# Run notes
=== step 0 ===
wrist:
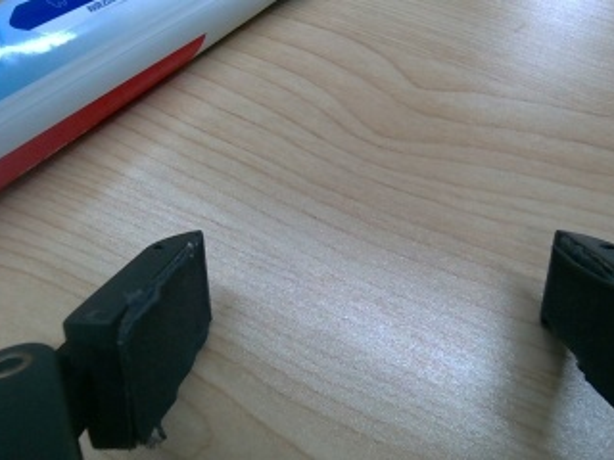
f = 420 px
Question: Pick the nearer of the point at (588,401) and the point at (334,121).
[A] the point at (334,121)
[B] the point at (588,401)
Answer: [B] the point at (588,401)

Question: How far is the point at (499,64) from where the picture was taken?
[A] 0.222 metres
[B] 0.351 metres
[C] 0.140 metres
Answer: [C] 0.140 metres

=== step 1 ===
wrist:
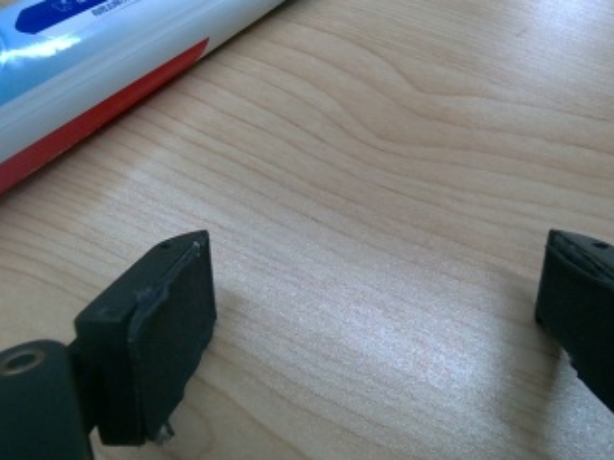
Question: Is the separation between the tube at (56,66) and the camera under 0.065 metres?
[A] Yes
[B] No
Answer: [B] No

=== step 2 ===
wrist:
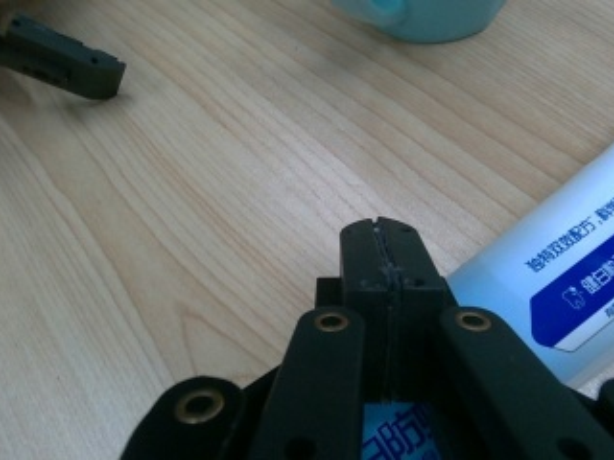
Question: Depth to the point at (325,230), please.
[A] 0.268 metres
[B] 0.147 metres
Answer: [B] 0.147 metres

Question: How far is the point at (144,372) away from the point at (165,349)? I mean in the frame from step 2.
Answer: 0.009 metres

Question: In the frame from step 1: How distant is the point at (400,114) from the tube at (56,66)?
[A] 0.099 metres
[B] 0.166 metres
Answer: [A] 0.099 metres

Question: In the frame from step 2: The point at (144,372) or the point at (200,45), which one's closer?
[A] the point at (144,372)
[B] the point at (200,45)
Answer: [A] the point at (144,372)

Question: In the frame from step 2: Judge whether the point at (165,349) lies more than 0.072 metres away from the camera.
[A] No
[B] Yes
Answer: [B] Yes

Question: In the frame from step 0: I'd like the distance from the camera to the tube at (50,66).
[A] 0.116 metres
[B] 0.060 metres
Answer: [A] 0.116 metres

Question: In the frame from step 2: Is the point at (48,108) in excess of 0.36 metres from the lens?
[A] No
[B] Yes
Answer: [A] No

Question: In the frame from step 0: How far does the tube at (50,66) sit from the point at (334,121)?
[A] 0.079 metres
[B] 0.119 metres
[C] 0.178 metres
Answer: [A] 0.079 metres

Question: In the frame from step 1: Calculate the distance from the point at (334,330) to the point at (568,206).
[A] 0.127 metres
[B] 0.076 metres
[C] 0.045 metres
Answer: [B] 0.076 metres

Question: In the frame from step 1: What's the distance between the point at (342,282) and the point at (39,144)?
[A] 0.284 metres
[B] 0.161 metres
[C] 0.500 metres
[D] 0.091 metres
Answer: [D] 0.091 metres

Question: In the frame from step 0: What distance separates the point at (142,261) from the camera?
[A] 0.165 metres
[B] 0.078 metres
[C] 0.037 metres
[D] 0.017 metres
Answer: [B] 0.078 metres

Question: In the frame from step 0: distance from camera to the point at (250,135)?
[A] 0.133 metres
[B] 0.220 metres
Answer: [A] 0.133 metres

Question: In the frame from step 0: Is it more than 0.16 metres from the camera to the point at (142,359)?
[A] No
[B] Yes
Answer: [A] No

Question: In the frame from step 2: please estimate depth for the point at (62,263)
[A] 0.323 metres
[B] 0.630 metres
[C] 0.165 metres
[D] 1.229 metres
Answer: [C] 0.165 metres

